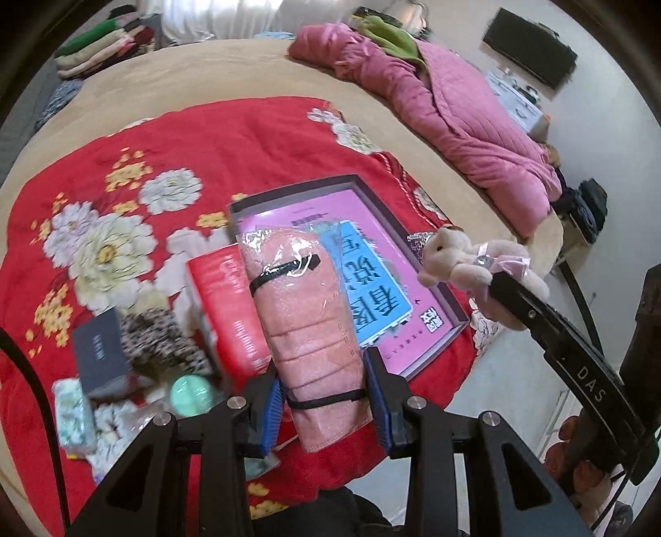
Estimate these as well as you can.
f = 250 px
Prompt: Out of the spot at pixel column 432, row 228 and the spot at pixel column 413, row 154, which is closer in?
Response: Looks like the spot at pixel column 432, row 228.

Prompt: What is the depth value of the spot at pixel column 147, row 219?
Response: 29.8cm.

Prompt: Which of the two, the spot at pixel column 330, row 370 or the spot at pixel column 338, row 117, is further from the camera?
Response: The spot at pixel column 338, row 117 is further away.

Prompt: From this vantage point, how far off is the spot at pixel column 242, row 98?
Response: Close to 47.6cm.

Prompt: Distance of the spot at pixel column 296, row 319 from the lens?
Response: It's roughly 9.3cm from the lens.

